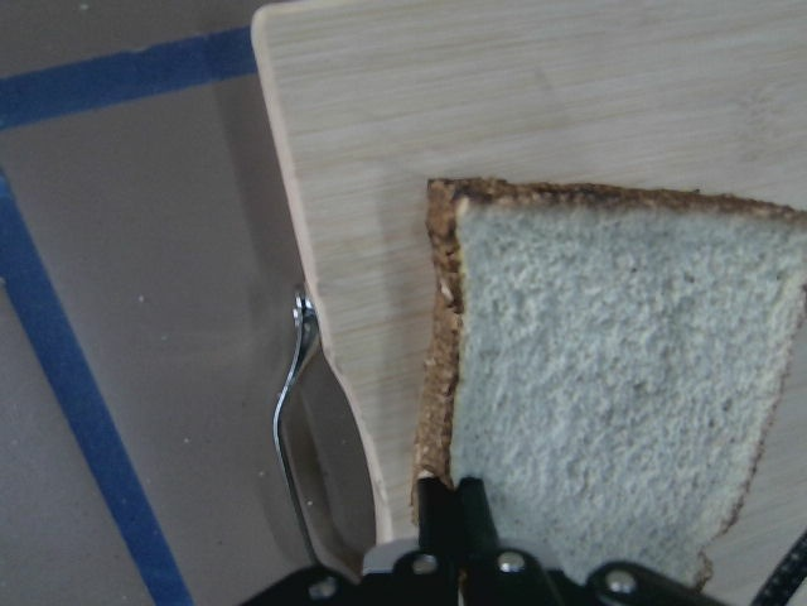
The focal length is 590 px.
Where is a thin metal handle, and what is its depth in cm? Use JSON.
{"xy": [307, 325], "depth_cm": 15.3}
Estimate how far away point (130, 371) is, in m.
0.147
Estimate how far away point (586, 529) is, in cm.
15.8
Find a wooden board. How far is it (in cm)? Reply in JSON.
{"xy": [394, 94], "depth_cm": 13.0}
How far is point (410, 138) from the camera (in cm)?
13.4
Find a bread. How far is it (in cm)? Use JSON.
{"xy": [614, 325], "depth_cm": 14.2}
